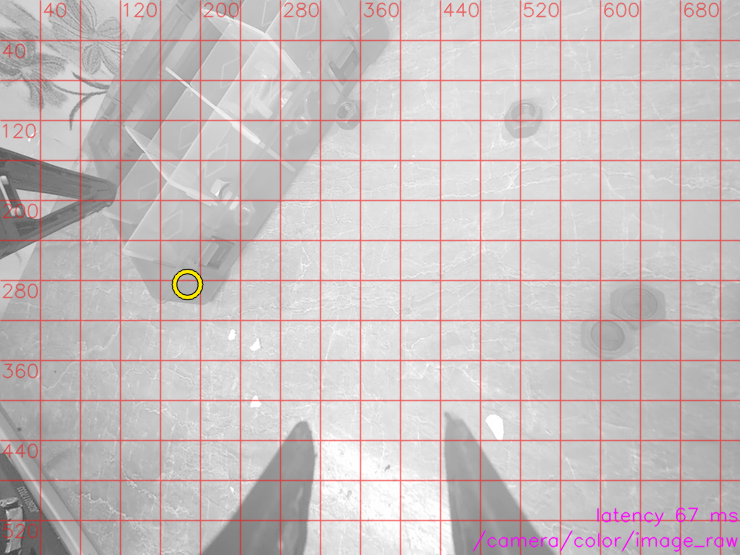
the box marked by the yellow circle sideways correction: Left 6.1 inches
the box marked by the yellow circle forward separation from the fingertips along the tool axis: 6.9 inches
